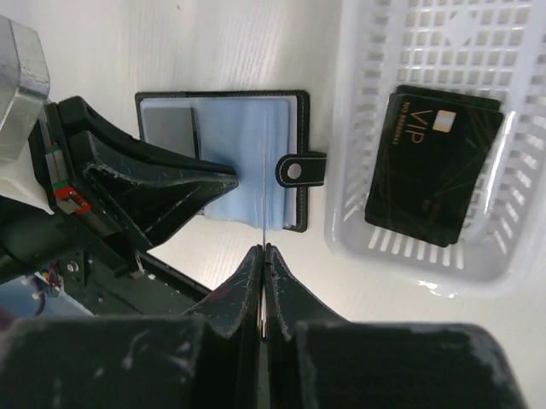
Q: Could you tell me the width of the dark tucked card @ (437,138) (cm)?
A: 5.7 centimeters.
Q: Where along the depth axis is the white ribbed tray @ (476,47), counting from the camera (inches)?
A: 6.9 inches.
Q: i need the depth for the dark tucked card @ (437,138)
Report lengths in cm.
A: 18.9 centimeters.
